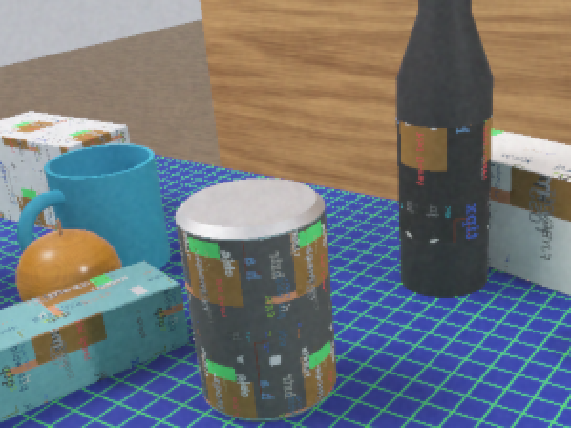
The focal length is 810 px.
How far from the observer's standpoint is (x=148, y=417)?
43.0 centimetres

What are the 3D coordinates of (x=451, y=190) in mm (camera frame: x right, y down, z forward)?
(103, -15, 493)

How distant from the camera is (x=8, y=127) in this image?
702mm

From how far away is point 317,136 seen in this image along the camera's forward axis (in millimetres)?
1142

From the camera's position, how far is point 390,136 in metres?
1.066

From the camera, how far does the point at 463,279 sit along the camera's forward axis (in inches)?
20.37

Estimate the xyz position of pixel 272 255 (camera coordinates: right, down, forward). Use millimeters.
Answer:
(-6, 19, 377)

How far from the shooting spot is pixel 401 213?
52.3 centimetres

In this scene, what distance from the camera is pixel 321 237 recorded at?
0.396 metres

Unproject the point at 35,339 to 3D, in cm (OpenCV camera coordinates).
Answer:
(-13.1, 6.6, 43.8)

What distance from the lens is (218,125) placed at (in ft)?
4.109

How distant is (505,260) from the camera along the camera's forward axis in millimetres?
544
